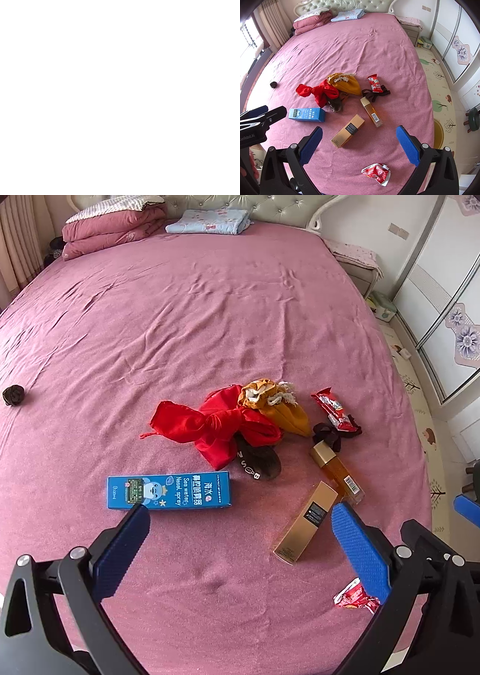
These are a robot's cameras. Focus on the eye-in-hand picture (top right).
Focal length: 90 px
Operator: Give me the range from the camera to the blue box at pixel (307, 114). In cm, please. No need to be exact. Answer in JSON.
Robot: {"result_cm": 31}
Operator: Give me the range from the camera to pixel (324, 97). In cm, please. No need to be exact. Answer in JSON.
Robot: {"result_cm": 33}
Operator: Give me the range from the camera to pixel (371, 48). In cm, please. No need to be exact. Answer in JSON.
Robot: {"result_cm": 51}
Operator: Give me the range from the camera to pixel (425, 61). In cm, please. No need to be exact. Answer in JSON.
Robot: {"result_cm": 111}
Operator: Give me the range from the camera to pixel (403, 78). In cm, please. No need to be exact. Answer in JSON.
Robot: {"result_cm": 39}
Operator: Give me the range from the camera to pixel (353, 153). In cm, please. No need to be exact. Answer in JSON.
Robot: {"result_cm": 27}
